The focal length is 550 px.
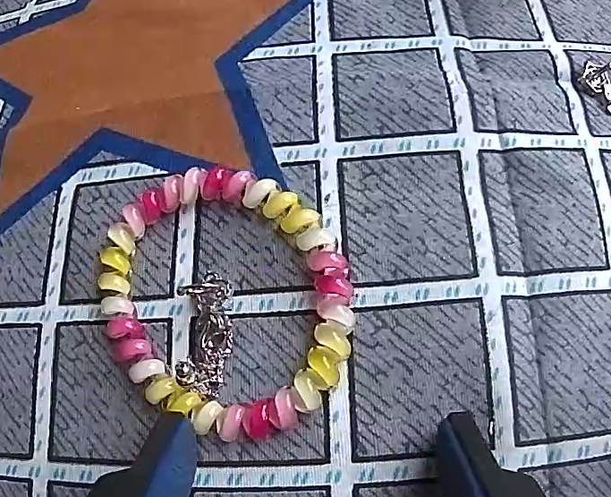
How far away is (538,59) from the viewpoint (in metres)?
0.164

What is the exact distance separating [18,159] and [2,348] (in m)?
0.064

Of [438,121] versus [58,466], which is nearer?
[58,466]

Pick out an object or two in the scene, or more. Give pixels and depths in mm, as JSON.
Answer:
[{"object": "table", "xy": [397, 226], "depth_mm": 146}]

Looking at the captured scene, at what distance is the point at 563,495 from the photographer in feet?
0.374

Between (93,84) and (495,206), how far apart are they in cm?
13.6

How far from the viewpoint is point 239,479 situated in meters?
0.122

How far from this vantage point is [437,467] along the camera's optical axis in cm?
11.5

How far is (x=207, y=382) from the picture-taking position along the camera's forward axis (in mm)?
132

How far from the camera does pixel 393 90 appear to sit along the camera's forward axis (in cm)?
15.9

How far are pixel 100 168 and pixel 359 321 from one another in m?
0.091

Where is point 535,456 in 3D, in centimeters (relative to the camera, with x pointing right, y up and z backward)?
(5.6, -5.0, -11.8)

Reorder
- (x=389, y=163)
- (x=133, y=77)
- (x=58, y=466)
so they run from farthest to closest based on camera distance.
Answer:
(x=133, y=77), (x=389, y=163), (x=58, y=466)

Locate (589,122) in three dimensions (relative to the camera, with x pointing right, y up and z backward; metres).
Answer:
(0.089, 0.041, -0.155)

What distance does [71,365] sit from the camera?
137 millimetres

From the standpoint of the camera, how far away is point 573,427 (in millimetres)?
120

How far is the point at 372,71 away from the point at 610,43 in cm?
9.1

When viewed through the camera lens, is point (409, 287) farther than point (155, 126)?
No
